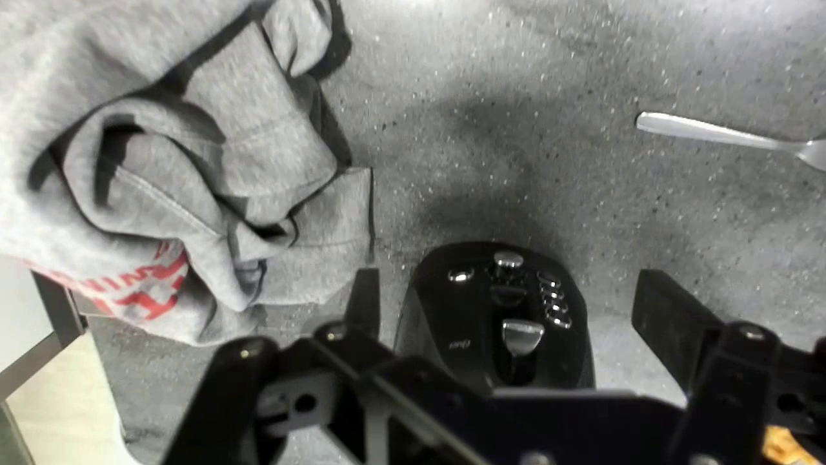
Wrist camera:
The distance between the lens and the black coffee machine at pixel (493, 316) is 33.7 cm.
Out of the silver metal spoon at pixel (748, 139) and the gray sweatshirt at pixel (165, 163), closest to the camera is the gray sweatshirt.
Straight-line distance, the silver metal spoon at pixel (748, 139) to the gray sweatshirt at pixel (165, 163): 42.7 cm.
